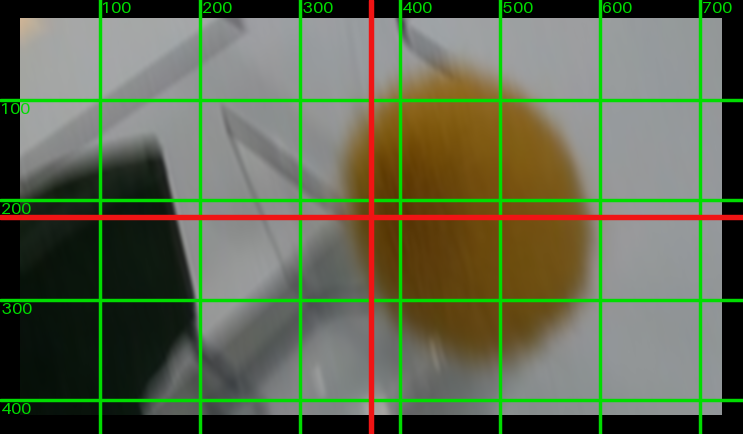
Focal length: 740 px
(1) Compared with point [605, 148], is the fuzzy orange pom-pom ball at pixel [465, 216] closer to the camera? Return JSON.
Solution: {"value": true}
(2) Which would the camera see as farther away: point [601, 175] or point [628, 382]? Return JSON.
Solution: {"value": "point [601, 175]"}
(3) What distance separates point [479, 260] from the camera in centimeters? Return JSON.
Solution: {"value_cm": 7.9}
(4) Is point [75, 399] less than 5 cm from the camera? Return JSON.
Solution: {"value": false}
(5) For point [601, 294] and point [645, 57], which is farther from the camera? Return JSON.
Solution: {"value": "point [645, 57]"}
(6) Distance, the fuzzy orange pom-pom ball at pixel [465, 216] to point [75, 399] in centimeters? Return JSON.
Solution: {"value_cm": 4.1}
